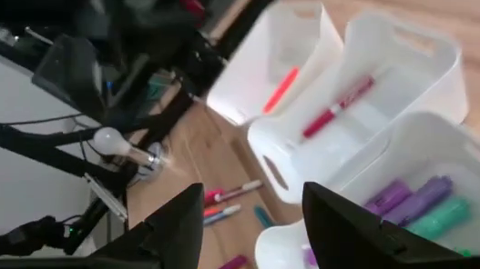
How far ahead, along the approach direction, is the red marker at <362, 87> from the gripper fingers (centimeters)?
Ignoring sideways offset, the red marker at <362, 87> is ahead of the fingertips along the gripper's pointing direction by 27 cm.

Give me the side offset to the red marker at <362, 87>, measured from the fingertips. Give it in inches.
Lining my fingers up with the red marker at <362, 87> takes a sideways move of 6 in right.

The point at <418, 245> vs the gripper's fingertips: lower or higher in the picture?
In the picture, the point at <418, 245> appears lower than the gripper's fingertips.

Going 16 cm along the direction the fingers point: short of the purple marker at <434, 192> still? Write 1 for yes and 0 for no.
0

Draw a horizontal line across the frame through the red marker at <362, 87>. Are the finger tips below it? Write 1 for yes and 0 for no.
1.

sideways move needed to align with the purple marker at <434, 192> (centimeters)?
The lateral move that lines the hand up with the purple marker at <434, 192> is 16 cm right.

